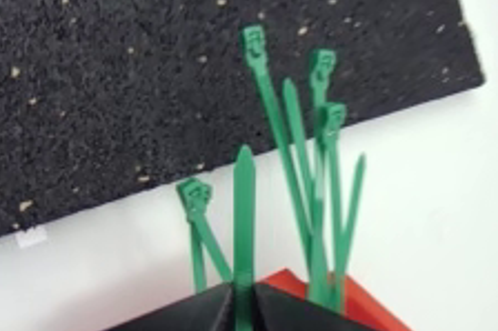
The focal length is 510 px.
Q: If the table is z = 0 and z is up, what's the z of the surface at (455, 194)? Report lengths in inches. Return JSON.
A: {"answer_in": 0.0}
